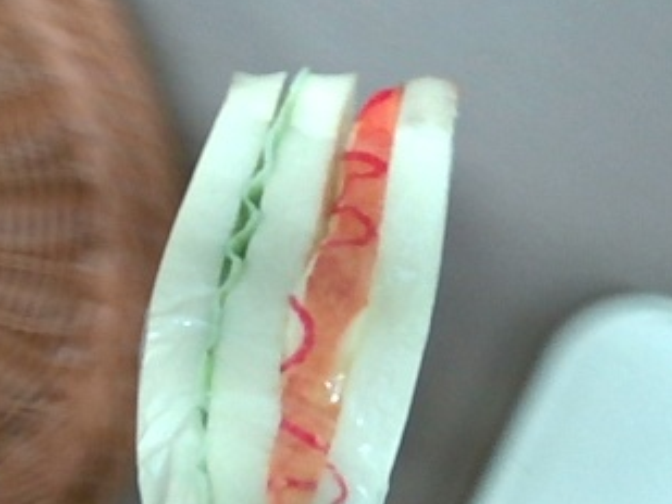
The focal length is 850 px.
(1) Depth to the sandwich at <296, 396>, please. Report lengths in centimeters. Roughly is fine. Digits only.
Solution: 13
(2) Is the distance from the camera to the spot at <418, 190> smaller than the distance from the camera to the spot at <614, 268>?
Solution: Yes
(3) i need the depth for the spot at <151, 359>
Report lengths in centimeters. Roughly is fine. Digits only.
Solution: 14
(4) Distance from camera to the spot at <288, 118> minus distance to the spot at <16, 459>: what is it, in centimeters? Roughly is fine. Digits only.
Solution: -12
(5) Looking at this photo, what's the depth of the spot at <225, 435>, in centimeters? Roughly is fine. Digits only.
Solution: 13
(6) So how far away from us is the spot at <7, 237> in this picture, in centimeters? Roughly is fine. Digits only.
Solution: 28
